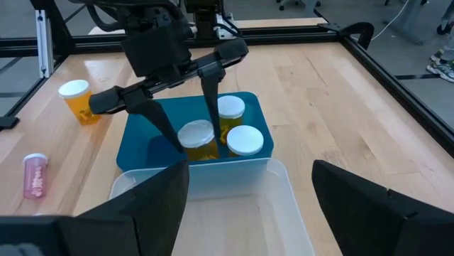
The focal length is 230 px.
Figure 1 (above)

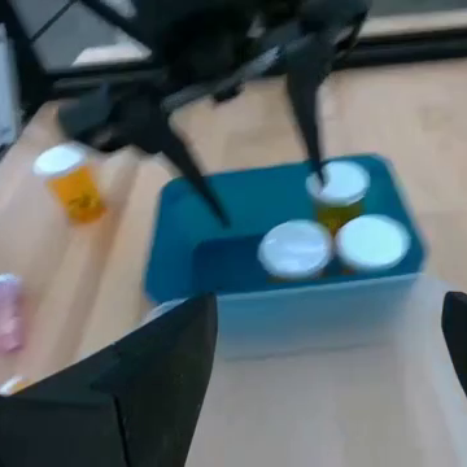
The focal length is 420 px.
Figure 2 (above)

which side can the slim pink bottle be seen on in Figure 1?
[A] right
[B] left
B
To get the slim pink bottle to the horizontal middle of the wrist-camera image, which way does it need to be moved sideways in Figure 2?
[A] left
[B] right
B
